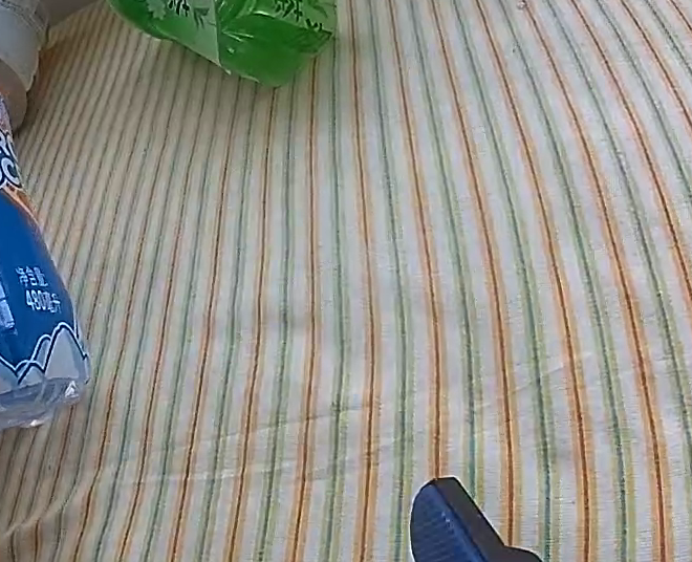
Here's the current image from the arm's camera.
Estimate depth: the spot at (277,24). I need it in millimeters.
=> Somewhere near 241mm.
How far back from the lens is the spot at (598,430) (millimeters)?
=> That's 143mm.
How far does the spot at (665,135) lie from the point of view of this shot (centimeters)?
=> The spot at (665,135) sits about 17.5cm away.
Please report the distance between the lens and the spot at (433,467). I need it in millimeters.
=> The spot at (433,467) sits about 154mm away.
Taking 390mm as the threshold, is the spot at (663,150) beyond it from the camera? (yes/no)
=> No
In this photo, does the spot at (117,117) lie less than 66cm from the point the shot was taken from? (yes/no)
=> Yes
